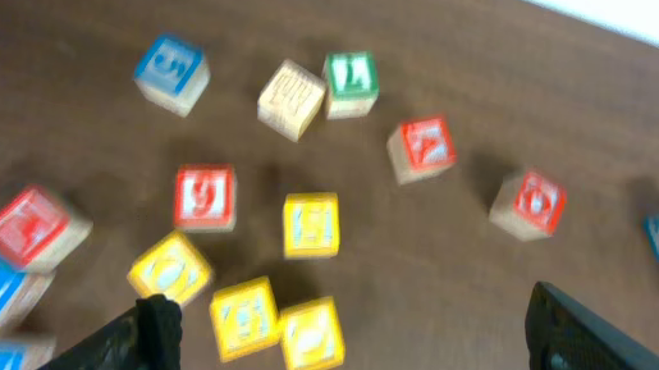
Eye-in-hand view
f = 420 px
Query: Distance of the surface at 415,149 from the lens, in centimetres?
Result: 26.1 centimetres
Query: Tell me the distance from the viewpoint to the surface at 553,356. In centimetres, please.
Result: 8.3 centimetres
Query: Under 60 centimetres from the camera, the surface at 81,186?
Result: Yes
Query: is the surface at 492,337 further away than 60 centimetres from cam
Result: No
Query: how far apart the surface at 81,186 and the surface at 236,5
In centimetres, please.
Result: 16.3 centimetres
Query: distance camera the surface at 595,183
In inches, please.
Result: 12.1 inches
